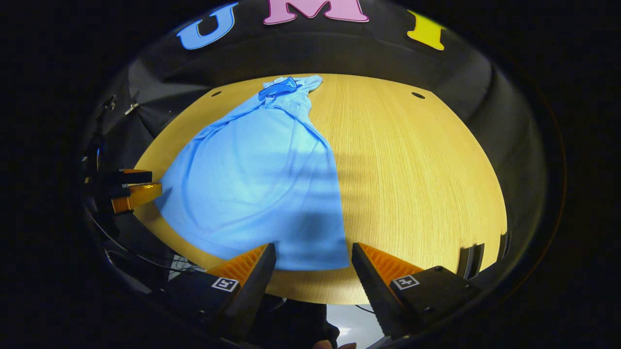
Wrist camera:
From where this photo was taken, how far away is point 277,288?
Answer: The camera is 0.126 meters from point 277,288.
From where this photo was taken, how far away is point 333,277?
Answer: The camera is 0.131 meters from point 333,277.
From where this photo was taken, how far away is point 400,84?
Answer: The camera is 0.451 meters from point 400,84.
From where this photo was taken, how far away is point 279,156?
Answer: The camera is 0.231 meters from point 279,156.
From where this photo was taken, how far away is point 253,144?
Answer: The camera is 0.252 meters from point 253,144.
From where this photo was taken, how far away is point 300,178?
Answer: The camera is 0.204 meters from point 300,178.
